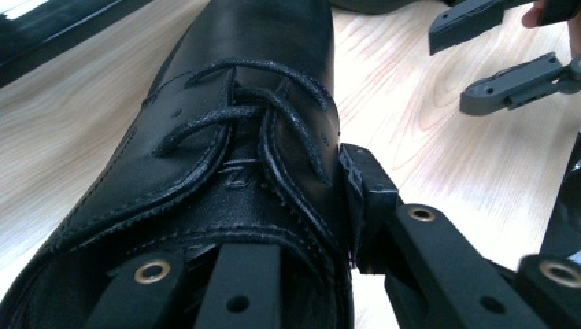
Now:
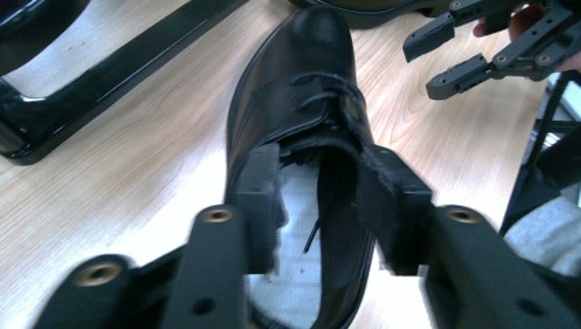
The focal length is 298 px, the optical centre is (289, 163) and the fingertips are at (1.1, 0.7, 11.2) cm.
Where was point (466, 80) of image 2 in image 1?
[523, 91]
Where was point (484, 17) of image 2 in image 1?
[542, 0]
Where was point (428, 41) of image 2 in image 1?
[464, 27]
